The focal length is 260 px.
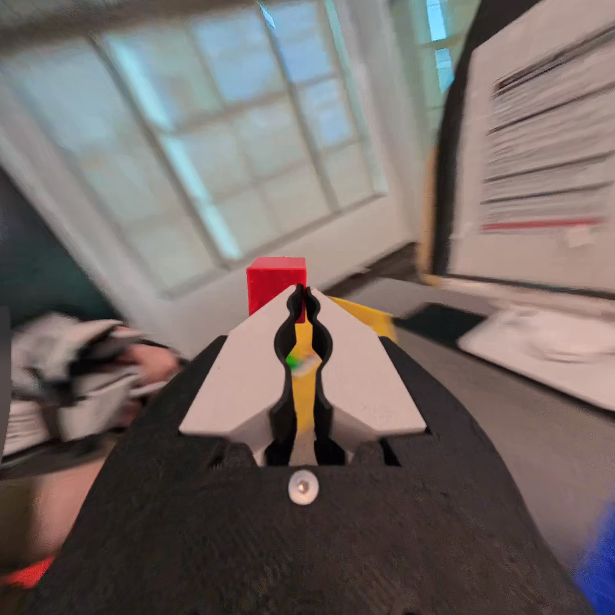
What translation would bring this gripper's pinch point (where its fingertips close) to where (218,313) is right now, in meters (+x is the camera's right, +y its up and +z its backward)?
(-0.998, -0.076, -2.748)

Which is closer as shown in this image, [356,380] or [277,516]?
[277,516]

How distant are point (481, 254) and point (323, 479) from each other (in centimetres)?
40.0

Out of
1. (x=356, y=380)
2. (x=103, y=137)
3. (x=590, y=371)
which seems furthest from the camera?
(x=103, y=137)

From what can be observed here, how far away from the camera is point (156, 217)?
2.57m

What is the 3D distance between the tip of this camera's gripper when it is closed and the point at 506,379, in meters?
0.39

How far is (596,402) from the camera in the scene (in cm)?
30.1

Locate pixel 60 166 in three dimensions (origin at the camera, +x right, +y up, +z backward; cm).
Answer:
(-208.0, 118.9, -217.4)

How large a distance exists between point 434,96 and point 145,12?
3155 millimetres

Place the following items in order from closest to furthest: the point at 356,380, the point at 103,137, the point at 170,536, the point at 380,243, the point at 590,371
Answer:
1. the point at 170,536
2. the point at 356,380
3. the point at 590,371
4. the point at 103,137
5. the point at 380,243

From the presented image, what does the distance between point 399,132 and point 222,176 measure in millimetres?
2047

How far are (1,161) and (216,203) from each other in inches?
70.55

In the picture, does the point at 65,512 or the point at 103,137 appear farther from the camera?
the point at 103,137

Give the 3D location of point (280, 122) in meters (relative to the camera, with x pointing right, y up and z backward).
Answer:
(-0.295, 1.996, -2.780)

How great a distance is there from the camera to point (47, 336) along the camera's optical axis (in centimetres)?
19.5

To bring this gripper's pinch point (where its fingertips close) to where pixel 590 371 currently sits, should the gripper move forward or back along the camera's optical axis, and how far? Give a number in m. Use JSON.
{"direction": "forward", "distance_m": 0.183}

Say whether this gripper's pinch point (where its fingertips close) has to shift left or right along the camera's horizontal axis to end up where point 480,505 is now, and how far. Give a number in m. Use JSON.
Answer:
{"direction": "right", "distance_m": 0.036}

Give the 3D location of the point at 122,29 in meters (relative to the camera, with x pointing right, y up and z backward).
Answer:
(-1.557, 2.346, -2.176)

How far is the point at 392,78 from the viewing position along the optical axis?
8.841ft

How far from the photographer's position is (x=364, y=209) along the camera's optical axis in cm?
327.9

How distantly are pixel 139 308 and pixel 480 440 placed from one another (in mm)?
3014

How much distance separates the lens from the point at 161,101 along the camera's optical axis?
2386mm

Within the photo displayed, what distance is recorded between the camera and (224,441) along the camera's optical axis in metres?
0.06

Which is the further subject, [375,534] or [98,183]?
[98,183]

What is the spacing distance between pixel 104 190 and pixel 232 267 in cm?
131.6

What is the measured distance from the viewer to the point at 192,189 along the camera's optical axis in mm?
2625

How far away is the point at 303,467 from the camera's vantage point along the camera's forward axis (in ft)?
0.17
